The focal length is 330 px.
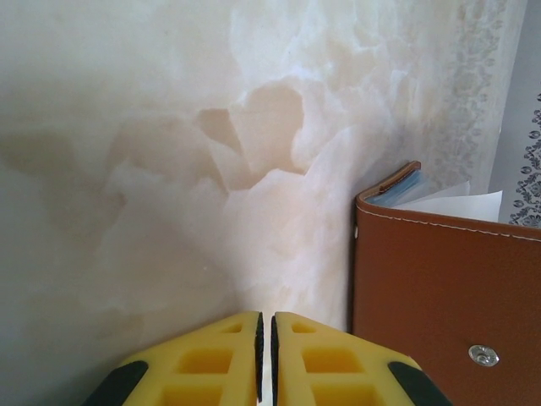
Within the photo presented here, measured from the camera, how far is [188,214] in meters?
0.074

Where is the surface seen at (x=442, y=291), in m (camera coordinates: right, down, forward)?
(0.063, 0.030, 0.117)

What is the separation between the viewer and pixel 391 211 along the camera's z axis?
0.123 m

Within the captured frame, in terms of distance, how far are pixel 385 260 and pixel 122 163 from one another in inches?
4.16

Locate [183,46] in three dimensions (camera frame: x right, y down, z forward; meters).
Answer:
(-0.016, -0.031, 0.065)

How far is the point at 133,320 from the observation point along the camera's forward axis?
2.68 inches

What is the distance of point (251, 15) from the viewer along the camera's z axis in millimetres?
77

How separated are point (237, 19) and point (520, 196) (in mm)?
671

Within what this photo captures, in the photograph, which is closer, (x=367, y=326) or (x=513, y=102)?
(x=367, y=326)

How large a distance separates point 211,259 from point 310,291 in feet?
0.184

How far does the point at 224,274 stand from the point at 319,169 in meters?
0.050

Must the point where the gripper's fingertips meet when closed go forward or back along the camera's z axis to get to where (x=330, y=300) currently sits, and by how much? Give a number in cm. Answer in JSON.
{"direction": "forward", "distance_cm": 4.7}

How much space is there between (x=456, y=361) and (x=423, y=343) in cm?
1.2

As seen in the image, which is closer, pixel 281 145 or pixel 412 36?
pixel 281 145

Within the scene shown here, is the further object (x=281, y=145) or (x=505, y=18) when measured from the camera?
(x=505, y=18)

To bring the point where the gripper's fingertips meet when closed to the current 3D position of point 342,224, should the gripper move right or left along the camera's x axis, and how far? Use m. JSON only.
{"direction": "right", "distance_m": 0.031}

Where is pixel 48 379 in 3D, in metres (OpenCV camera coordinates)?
(-0.037, 0.030, 0.057)

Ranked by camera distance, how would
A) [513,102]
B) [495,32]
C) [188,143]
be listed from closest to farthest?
[188,143] < [495,32] < [513,102]

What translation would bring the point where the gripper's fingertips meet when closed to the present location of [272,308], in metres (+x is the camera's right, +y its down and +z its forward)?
(0.002, -0.001, 0.014)

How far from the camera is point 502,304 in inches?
4.14

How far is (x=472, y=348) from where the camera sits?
0.116 m

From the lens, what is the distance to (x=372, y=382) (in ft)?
0.187

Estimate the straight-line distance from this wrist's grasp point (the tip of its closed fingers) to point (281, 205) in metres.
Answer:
0.035

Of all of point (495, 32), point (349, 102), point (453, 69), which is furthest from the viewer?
point (495, 32)

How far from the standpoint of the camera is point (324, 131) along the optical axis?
0.367 feet

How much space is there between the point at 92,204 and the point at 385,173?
0.140m

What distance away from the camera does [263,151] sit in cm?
9.0
